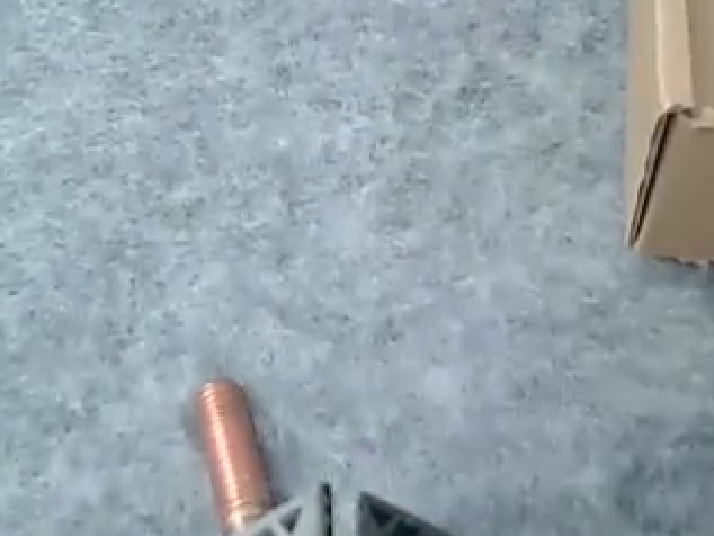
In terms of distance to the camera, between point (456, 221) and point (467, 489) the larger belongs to point (456, 221).
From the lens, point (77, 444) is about 187 mm away.
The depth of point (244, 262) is 201 mm.
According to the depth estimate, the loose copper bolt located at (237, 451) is 177 mm from the camera.
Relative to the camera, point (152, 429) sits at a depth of 187 mm.
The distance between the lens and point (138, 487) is 182 mm.
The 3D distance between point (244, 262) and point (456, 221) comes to 42 mm.
